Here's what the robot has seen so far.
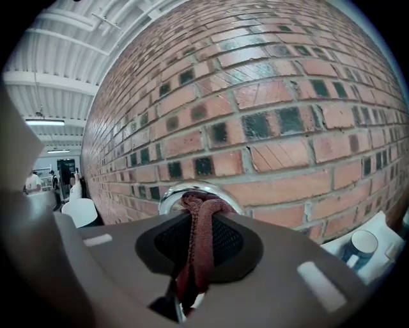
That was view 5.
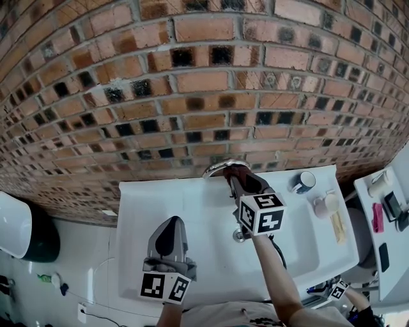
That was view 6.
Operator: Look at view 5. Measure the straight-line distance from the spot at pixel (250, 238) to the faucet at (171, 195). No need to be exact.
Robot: 12 centimetres
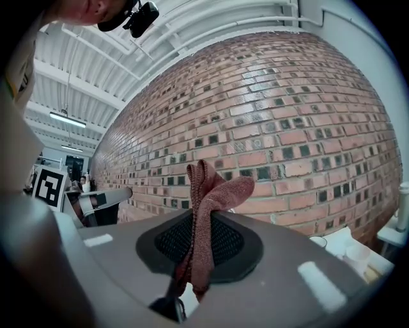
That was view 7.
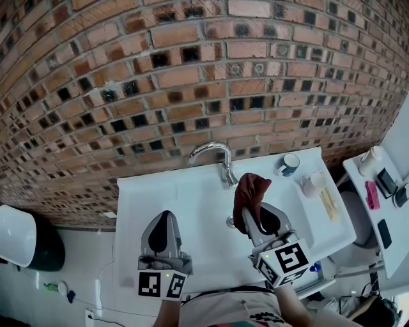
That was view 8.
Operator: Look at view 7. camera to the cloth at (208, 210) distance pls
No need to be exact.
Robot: 10 centimetres
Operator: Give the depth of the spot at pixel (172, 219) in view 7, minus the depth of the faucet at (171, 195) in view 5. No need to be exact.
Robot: -6 centimetres
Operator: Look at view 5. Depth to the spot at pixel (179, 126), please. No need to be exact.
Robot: 22 centimetres
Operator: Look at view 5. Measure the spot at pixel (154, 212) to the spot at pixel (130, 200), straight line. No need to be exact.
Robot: 18 centimetres
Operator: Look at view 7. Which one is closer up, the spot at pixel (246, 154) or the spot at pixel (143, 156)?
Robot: the spot at pixel (246, 154)
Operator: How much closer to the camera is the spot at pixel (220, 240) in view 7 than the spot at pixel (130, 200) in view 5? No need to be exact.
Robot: 28 centimetres
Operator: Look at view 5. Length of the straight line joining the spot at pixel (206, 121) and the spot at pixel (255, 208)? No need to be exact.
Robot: 21 centimetres
